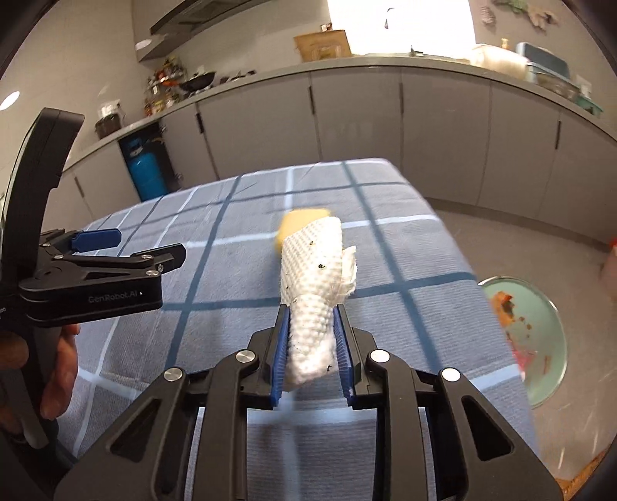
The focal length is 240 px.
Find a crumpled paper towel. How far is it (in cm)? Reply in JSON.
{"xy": [314, 277], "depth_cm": 12.0}
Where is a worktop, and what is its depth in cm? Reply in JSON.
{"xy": [216, 277], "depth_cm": 24.5}
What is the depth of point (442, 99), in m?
0.743
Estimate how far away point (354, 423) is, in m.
0.119
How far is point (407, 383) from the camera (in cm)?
6.1
